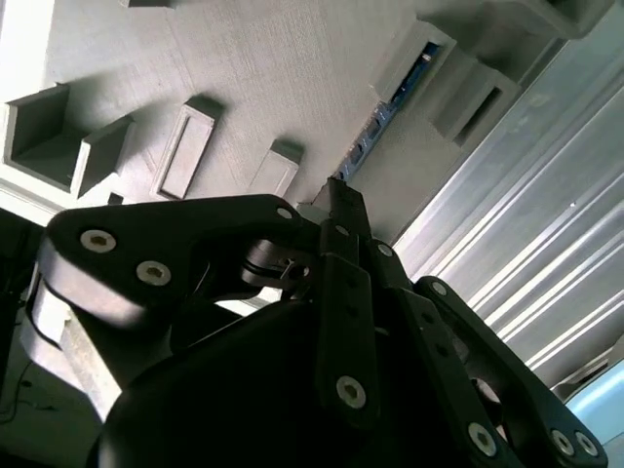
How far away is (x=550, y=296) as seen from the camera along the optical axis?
0.260 metres

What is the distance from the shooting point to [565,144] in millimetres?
206

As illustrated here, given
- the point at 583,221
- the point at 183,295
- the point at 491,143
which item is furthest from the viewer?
the point at 583,221

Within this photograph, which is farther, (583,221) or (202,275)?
(583,221)

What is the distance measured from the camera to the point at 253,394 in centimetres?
6.6

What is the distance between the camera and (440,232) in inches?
9.33

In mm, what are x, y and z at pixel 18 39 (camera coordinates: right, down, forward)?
(-145, -95, 190)

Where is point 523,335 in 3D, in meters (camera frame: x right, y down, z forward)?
(0.155, 0.077, 0.279)

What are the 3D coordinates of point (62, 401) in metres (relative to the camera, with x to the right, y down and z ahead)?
(-1.033, 0.710, 1.590)

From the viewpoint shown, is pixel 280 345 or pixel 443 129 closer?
pixel 280 345

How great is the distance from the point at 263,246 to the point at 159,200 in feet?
0.464

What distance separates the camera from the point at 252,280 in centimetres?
11.4

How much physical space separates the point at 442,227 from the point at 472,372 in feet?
0.458

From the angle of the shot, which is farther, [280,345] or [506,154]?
[506,154]

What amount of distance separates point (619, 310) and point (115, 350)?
12.45 inches

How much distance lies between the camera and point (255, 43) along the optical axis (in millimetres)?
181

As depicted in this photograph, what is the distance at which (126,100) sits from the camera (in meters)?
0.197

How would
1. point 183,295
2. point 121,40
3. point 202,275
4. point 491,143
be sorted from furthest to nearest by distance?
point 491,143 > point 121,40 > point 202,275 > point 183,295

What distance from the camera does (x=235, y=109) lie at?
19.7cm

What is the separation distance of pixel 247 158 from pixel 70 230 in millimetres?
142

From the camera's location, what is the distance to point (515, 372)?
97 millimetres

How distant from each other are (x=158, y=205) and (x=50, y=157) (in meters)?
0.137

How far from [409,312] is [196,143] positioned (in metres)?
0.146
